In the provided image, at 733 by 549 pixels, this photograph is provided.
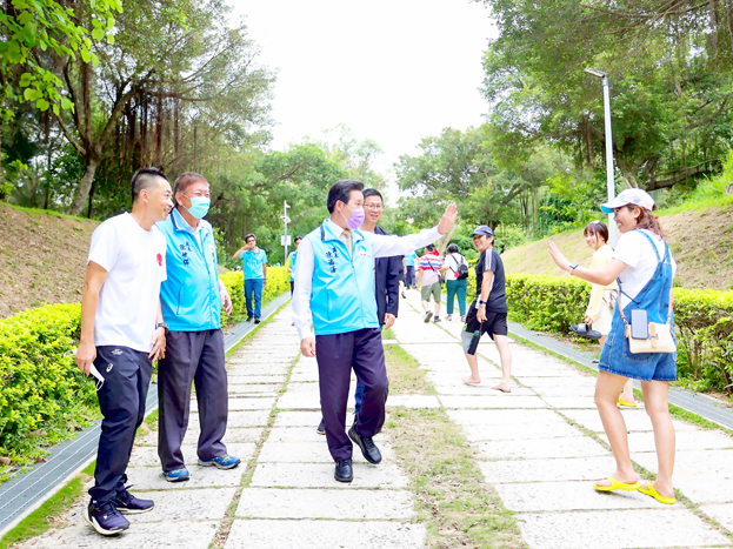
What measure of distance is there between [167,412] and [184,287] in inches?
28.6

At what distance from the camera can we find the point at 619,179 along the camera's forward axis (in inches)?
956

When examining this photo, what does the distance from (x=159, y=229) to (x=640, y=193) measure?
269cm

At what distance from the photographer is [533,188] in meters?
37.7

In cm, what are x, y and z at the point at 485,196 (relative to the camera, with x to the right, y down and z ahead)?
(742, -485, 3763)

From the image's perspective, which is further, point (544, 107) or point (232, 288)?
point (544, 107)

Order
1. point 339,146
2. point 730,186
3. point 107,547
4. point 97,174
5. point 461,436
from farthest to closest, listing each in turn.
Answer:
point 339,146
point 97,174
point 730,186
point 461,436
point 107,547

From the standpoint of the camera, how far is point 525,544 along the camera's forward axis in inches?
103

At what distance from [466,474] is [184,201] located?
234 centimetres

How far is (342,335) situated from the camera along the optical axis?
11.7 feet

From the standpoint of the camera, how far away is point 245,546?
8.74 feet

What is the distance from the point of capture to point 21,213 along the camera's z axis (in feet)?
47.0

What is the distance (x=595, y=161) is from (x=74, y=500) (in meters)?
24.0

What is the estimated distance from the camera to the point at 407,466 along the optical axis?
3.71 m

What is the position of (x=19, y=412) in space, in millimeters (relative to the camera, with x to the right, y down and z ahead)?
(-2197, 872, 3854)

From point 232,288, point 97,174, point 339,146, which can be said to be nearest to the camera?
point 232,288

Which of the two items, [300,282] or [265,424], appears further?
[265,424]

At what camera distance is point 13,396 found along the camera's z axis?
12.4 ft

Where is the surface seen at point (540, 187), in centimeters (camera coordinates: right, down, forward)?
(1093, -546, 3777)

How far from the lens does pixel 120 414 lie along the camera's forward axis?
2.90 m

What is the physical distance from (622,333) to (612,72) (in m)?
9.66

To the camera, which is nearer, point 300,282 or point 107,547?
point 107,547

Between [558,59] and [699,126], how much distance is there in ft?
50.0
